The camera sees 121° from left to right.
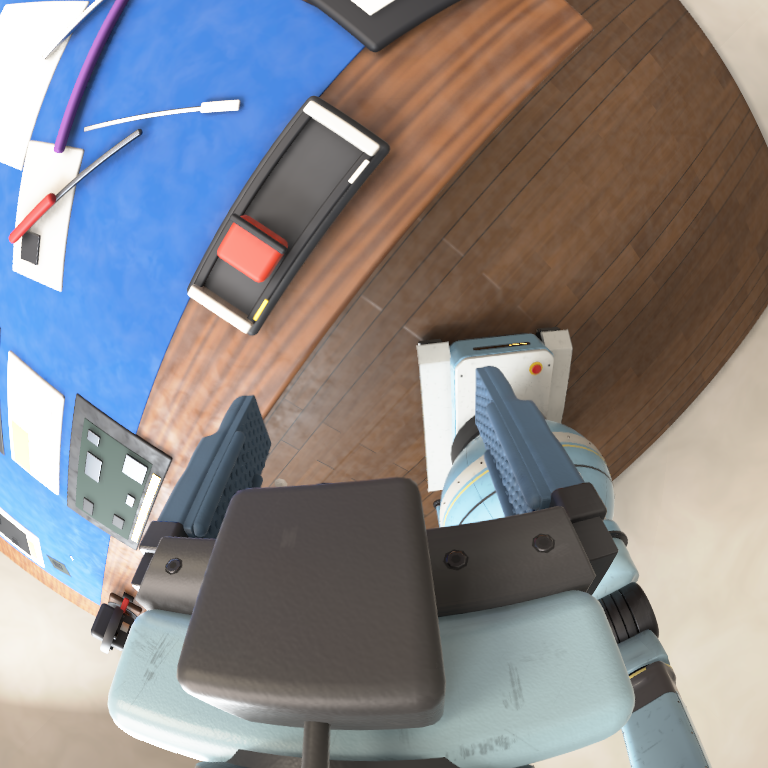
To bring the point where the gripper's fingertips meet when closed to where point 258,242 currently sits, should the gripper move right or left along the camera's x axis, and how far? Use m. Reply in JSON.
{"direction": "left", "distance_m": 0.120}

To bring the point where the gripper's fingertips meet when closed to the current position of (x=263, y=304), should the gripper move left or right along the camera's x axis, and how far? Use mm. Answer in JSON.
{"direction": "left", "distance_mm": 131}

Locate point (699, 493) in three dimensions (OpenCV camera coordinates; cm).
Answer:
(148.3, 51.5, 120.6)

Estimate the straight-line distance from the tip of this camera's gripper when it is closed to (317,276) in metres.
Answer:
0.31

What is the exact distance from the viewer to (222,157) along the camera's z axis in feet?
1.11

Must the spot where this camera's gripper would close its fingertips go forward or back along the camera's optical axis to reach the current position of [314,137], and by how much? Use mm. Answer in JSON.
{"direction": "forward", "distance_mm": 160}

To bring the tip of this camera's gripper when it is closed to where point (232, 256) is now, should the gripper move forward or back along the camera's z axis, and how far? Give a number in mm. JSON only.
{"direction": "forward", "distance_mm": 183}

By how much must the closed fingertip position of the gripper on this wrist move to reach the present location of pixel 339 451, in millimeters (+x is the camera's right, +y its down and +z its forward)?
(-179, 272, 1343)

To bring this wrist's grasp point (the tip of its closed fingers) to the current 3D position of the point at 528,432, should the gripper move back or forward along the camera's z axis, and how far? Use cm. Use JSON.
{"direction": "back", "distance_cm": 5.1}

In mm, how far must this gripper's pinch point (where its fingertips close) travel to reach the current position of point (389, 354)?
1138

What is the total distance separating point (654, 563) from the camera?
4.019ft

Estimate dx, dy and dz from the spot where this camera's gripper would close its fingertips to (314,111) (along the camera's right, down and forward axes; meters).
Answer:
(-0.062, -0.285, 0.133)

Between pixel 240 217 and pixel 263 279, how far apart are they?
0.07 metres

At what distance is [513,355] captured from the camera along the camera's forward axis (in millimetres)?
1073

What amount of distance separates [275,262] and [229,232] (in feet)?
0.20

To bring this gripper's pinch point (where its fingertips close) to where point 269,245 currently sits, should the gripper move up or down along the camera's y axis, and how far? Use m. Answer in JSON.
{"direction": "up", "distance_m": 0.148}

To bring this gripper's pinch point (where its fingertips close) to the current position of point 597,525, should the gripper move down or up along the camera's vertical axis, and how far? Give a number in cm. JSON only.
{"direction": "down", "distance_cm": 2.3}

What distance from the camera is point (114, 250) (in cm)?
37.7

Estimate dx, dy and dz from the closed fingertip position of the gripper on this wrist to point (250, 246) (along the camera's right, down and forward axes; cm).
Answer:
(-12.9, -15.1, 18.0)

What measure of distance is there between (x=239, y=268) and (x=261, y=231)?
4.8 cm
